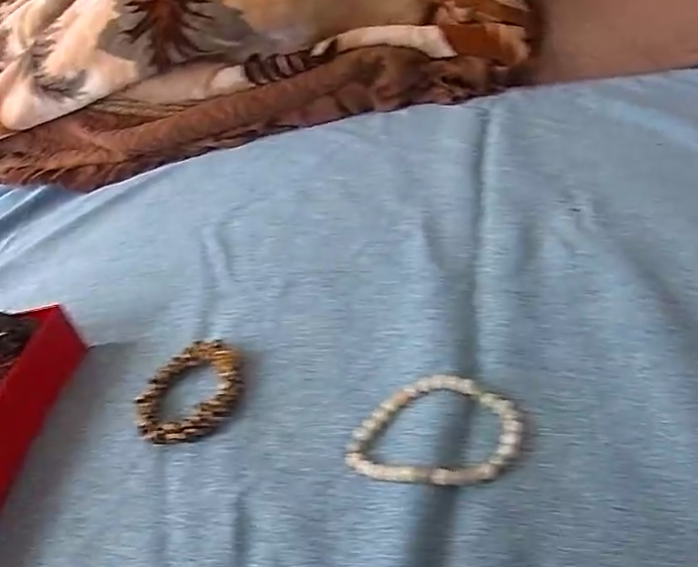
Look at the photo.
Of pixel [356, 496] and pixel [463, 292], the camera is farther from pixel [463, 292].
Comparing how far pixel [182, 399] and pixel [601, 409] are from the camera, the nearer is pixel [601, 409].
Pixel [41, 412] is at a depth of 31 cm.
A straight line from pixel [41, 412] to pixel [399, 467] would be 21 cm long.
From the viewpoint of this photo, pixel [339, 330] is 29 cm away.
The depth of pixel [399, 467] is 22 cm.
